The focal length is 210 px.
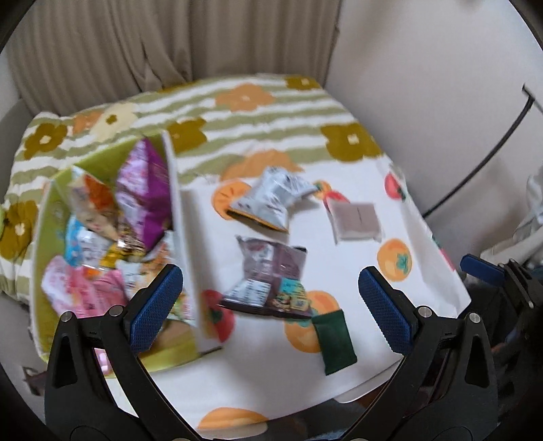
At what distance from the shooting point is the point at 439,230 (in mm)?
664

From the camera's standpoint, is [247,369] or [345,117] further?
[345,117]

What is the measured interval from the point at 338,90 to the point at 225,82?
696 mm

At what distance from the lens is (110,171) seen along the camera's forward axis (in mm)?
288

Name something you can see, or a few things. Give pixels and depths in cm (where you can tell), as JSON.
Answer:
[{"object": "dark brown packet", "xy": [271, 281], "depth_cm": 24.8}, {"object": "flat grey-brown packet", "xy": [356, 221], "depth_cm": 35.4}, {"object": "silver packet", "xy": [271, 200], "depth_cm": 31.8}, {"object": "purple bag", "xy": [149, 189], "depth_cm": 23.2}, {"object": "black cable", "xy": [495, 151]}, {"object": "dark green packet", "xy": [334, 343], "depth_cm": 25.9}]

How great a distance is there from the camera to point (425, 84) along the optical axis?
57.1 centimetres

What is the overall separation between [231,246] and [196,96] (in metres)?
0.952

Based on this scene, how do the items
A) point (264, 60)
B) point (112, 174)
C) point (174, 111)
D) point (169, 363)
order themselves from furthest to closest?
1. point (264, 60)
2. point (174, 111)
3. point (112, 174)
4. point (169, 363)

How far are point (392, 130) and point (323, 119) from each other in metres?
0.342

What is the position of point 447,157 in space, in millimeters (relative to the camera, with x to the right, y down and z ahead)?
(681, -206, 581)

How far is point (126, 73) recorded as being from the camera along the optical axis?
74.6cm

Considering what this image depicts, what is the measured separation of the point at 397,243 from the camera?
364mm

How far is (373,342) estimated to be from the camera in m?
0.263

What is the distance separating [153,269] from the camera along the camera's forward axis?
221mm

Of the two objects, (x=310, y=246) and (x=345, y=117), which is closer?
(x=310, y=246)

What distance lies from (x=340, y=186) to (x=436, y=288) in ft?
0.992

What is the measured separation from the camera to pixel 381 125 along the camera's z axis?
2.901 feet

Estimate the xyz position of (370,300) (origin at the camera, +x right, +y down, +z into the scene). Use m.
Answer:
(0.051, 0.046, 0.093)
